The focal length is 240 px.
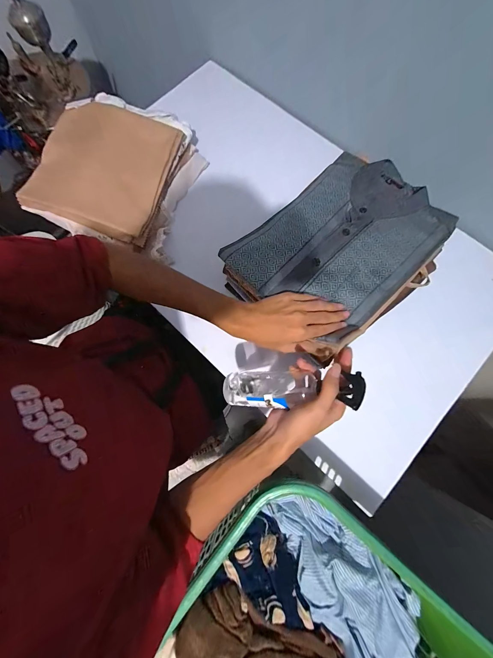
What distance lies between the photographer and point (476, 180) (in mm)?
486

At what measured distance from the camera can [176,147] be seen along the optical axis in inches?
20.51

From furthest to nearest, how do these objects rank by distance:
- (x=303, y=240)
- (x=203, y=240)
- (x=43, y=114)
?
1. (x=43, y=114)
2. (x=203, y=240)
3. (x=303, y=240)

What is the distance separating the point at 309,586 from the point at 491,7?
921 mm

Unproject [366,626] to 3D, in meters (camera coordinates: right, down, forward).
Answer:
(0.202, 0.501, 0.409)

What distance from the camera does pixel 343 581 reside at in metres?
0.416

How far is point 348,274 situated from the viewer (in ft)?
1.262

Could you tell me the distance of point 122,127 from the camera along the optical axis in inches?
19.89

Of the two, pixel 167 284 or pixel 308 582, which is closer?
pixel 167 284

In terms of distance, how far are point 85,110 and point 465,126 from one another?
2.499 feet

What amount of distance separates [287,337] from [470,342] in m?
0.443

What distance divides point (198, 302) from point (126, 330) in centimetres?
26.8

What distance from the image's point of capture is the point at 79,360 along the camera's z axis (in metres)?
0.379

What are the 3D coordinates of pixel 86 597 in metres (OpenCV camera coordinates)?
(-0.124, 0.207, 0.187)

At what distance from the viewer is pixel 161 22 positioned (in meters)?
0.618

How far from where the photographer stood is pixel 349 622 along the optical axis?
41.9 centimetres

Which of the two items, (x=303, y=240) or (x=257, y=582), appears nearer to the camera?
(x=303, y=240)

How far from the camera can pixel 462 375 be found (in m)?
0.488

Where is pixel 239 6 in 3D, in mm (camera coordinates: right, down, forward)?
(-19, -849, 637)

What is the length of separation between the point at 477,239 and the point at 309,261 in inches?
17.67

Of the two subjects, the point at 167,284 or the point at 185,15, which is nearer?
the point at 167,284

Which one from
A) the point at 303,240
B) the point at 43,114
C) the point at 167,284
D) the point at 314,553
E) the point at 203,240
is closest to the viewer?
the point at 167,284

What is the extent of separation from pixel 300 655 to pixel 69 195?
0.930 meters
